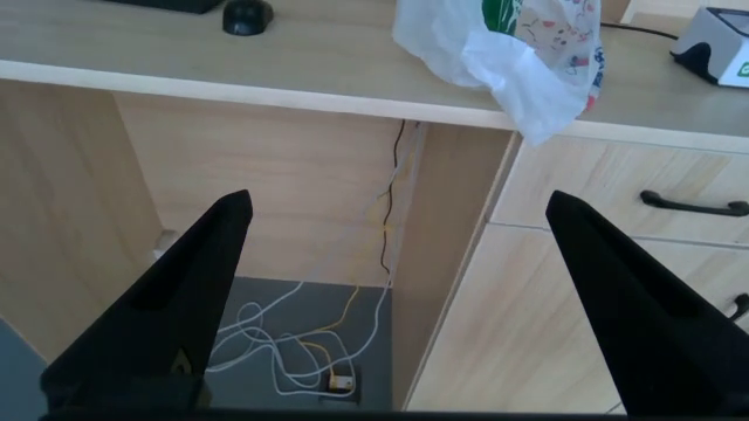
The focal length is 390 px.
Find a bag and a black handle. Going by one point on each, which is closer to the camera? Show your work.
Bag: pixel (540, 70), depth ≈ 30.8 cm
Black handle: pixel (664, 204), depth ≈ 43.2 cm
Comparison: 30.8 < 43.2
Closer: bag
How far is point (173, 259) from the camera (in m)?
0.091
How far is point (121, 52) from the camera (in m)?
0.386
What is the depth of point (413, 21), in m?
0.432
